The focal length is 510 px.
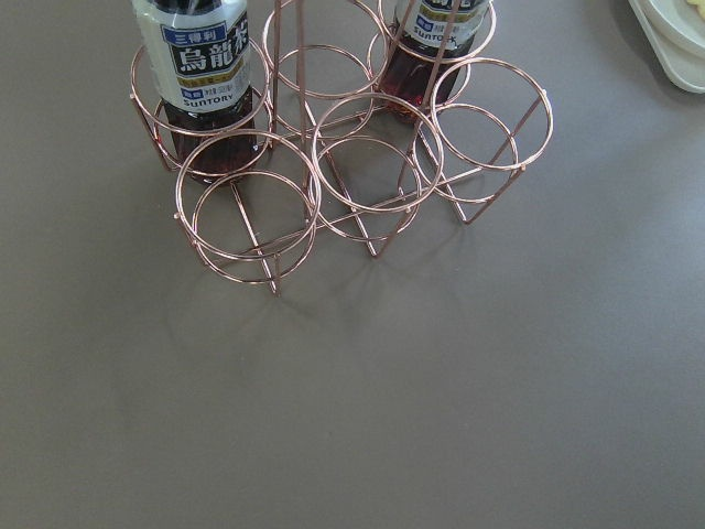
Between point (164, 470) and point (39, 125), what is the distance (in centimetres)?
29.8

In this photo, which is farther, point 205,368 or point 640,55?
point 640,55

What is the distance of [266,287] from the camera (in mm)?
413

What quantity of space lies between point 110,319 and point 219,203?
124 mm

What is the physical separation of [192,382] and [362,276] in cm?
15.7

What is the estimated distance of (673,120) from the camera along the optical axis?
0.513 m

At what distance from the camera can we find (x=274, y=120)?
400 mm

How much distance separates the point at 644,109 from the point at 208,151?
0.428 meters

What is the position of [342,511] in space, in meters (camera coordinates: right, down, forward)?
(-0.008, 0.178, 0.374)

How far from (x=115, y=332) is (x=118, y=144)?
0.158 m

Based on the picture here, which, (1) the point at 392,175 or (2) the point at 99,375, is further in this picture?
(1) the point at 392,175

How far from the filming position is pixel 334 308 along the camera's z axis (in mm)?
415

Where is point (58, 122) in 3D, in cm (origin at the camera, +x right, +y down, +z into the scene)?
(-24.6, -12.1, 42.7)

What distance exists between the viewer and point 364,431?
392mm

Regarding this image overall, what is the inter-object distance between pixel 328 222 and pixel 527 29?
30.2 centimetres

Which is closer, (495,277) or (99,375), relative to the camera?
(99,375)

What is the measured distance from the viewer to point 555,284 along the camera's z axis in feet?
1.466

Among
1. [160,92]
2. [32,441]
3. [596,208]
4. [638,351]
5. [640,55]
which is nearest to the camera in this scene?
[160,92]

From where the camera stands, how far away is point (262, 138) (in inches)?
17.06

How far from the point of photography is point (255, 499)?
36.8 cm

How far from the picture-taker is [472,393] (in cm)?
41.0

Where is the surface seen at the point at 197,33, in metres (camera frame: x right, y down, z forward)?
(-0.082, -0.123, 0.269)

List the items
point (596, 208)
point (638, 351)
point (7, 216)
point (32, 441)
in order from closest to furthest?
1. point (32, 441)
2. point (7, 216)
3. point (638, 351)
4. point (596, 208)
